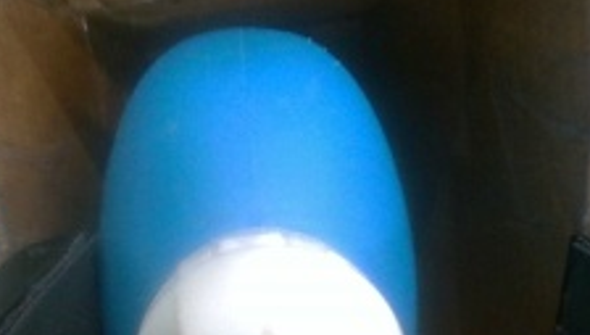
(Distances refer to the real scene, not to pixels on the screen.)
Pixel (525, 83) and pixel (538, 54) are 0.007 m apart.
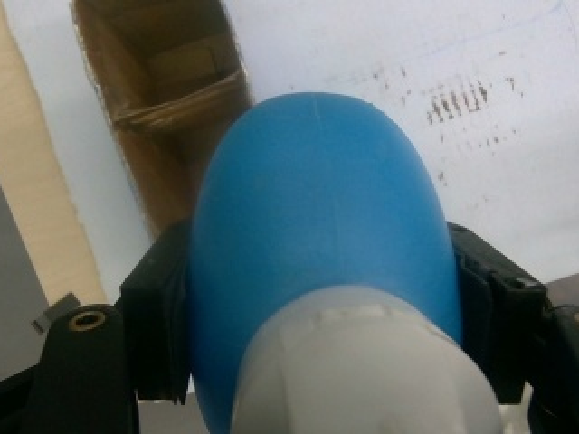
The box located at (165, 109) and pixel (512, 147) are 0.388 m apart.
